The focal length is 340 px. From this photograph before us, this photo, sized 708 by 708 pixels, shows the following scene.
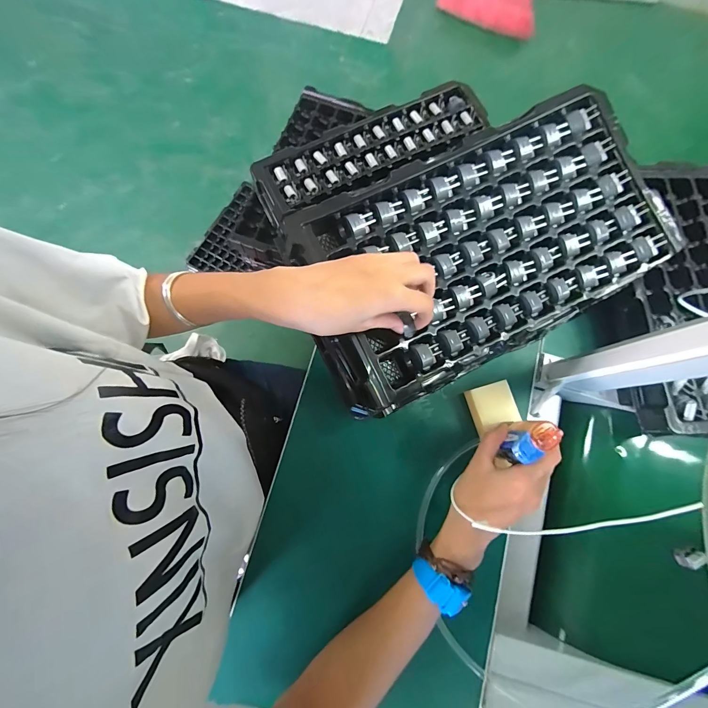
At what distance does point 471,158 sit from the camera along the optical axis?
1.151 ft

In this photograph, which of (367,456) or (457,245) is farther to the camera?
(367,456)

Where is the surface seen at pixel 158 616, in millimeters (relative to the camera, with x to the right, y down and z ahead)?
(-127, 171, 218)

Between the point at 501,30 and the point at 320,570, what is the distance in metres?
2.246

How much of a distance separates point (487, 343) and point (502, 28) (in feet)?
6.641

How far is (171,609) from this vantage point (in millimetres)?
230

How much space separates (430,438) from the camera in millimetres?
437

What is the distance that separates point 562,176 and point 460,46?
1769mm

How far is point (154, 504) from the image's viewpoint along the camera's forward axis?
236 mm

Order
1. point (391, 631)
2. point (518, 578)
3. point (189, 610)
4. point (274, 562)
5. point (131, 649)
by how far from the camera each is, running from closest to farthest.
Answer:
point (131, 649) < point (189, 610) < point (391, 631) < point (274, 562) < point (518, 578)

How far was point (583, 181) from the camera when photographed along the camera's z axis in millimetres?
354

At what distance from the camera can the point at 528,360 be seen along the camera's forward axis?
1.508 feet

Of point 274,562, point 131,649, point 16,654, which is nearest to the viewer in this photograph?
point 16,654

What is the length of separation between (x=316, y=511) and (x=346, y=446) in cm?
8.7

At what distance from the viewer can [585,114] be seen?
34.9cm

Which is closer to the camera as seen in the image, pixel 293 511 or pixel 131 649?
pixel 131 649

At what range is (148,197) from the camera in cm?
143.2

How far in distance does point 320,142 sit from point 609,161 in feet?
1.195

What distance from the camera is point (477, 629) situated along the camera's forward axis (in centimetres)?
39.8

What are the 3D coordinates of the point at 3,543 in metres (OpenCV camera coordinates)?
(-0.159, 0.085, 0.152)

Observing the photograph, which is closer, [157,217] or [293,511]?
[293,511]

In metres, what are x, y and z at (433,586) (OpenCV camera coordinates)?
(0.076, 0.222, 0.321)

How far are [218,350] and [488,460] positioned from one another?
444mm
